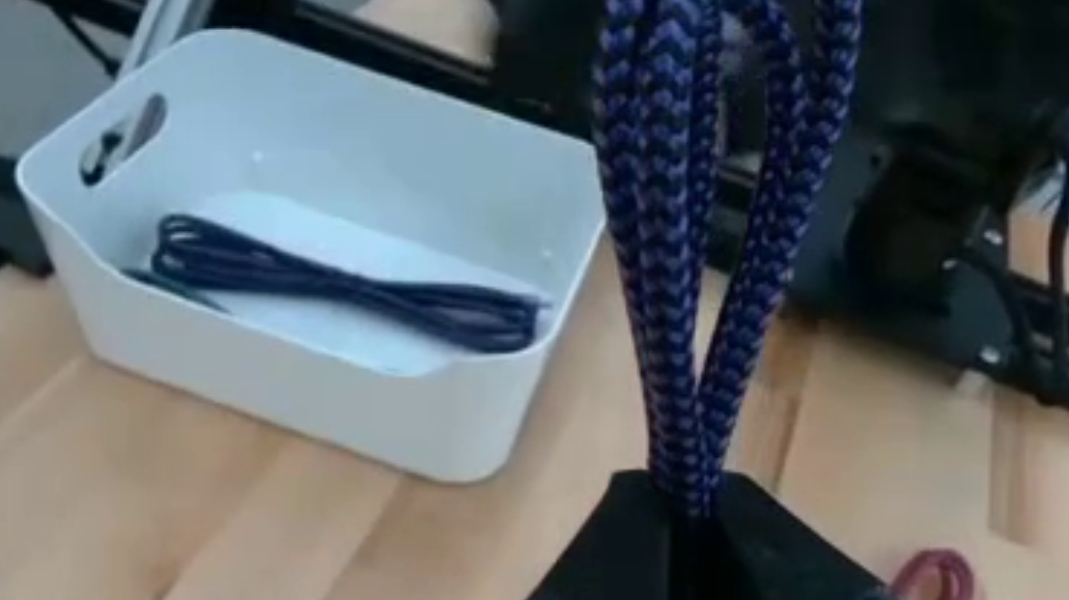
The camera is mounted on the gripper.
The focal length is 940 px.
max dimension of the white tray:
21.8 cm.
